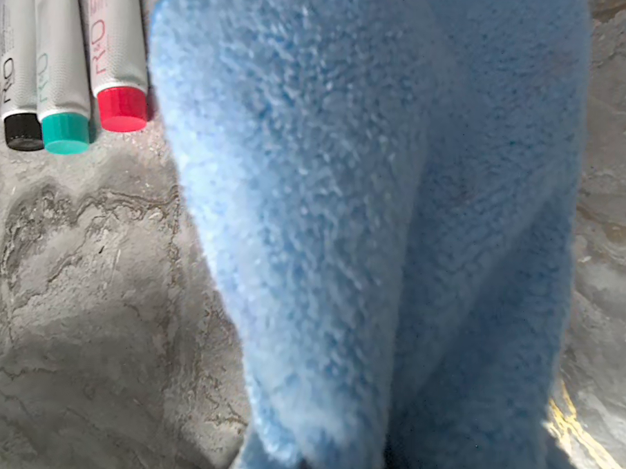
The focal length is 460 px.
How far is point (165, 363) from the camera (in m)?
0.31
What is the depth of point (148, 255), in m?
0.32
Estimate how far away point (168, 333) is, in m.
0.31
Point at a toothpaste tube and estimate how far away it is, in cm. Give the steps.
Position in the image: (116, 34)
Edges: (87, 5), (139, 2)
Size in the image = sqrt((139 - 87)^2 + (5 - 2)^2) = 52 px
Actual size ≈ 3.5 cm
Depth = focal length * actual size / size in the image = 460 * 3.5 / 52 = 31.0 cm
